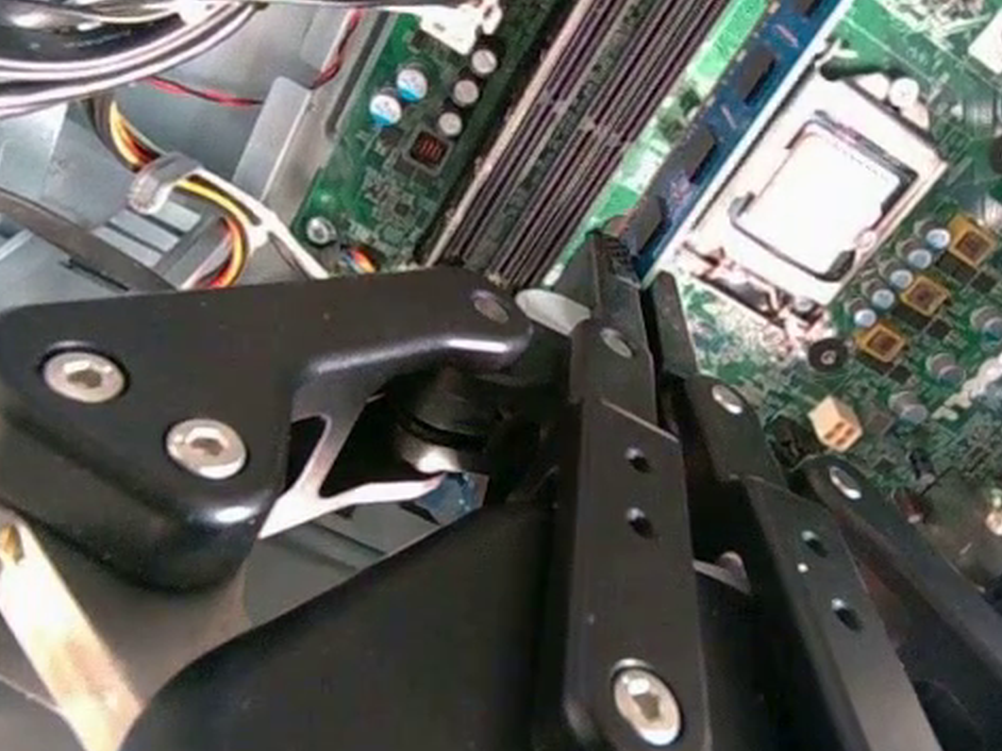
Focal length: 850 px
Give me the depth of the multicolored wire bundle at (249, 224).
22.2 cm

